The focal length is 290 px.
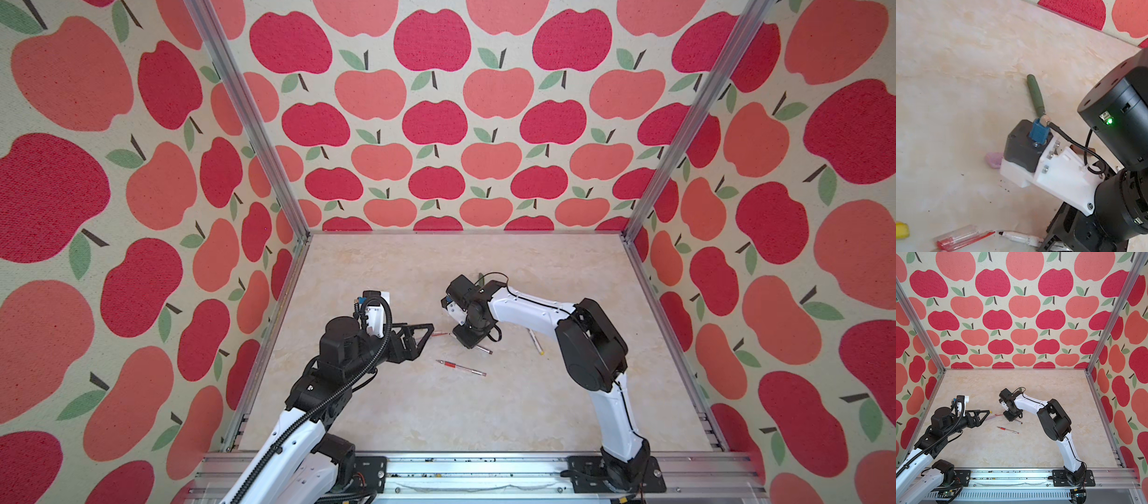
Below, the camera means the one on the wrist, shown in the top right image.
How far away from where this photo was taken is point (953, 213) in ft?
1.059

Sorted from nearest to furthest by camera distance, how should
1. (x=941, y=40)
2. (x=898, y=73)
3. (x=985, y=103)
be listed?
(x=898, y=73) < (x=985, y=103) < (x=941, y=40)

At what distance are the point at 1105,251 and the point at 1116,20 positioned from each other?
2.100 feet

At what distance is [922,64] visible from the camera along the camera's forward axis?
1.360ft

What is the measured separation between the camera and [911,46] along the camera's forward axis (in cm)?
42.4

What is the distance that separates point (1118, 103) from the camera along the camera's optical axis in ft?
0.581

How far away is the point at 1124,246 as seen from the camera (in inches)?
10.20

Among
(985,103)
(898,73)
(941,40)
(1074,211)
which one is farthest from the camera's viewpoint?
(941,40)

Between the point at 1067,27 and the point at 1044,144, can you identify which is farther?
the point at 1067,27

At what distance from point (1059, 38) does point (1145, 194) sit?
434 mm

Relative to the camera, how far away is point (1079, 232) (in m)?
0.236

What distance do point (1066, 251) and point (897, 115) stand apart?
0.219 meters

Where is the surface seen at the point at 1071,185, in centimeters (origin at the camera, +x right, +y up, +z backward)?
(4.3, -5.0, -25.8)

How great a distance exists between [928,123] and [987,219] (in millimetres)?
118

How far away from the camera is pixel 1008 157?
0.862 ft

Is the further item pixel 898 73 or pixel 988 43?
pixel 988 43

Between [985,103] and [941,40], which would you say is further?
[941,40]

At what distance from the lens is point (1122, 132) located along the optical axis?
184 mm

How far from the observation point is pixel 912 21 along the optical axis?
0.448 metres

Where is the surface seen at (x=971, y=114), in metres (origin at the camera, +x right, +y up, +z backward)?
(-0.055, 0.012, -0.403)

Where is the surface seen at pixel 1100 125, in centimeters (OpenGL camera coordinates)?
(5.2, 0.1, -19.0)

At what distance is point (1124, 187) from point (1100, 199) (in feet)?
0.092

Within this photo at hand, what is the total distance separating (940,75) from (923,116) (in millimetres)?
66
